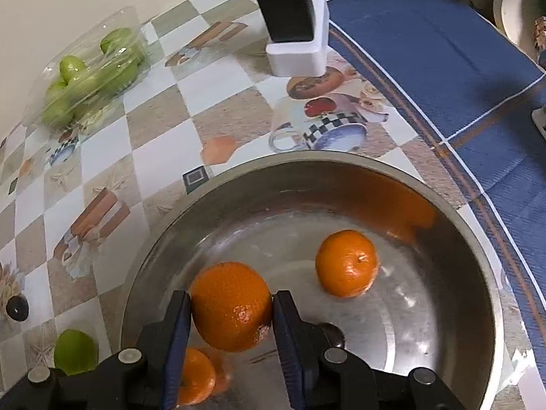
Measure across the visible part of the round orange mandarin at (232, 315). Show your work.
Actual span ≈ 3.9 cm
Edge pixels: (227, 261), (237, 352)
Span in the image = √((237 - 227)² + (352 - 261)²) = 92 px
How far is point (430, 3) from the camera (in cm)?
21.9
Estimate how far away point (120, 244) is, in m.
0.24
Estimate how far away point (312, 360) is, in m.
0.08
